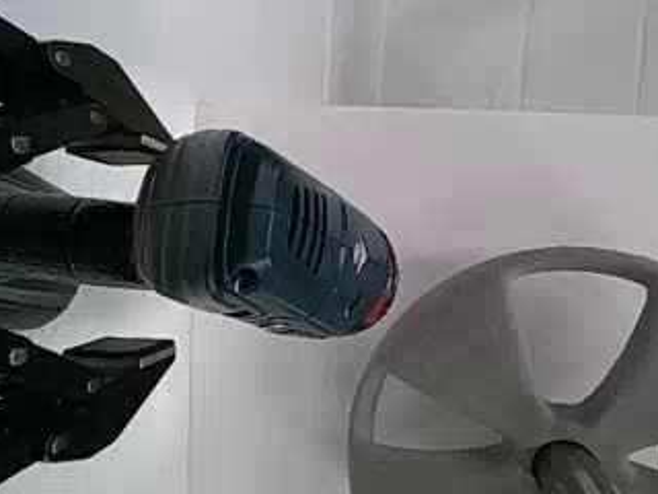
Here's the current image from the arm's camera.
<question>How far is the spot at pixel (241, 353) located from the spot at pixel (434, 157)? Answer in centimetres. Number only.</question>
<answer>23.3</answer>
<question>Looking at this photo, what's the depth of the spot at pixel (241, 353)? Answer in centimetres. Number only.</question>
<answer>39.1</answer>
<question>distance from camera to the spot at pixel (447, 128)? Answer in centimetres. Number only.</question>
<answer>35.0</answer>
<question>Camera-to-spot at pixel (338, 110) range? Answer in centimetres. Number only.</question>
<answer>36.3</answer>
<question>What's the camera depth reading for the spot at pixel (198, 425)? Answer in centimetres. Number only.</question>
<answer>40.2</answer>
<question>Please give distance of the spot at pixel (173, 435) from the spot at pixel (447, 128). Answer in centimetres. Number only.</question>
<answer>34.5</answer>
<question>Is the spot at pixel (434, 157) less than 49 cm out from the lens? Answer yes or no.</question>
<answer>yes</answer>
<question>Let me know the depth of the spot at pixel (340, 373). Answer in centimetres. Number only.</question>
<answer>37.9</answer>
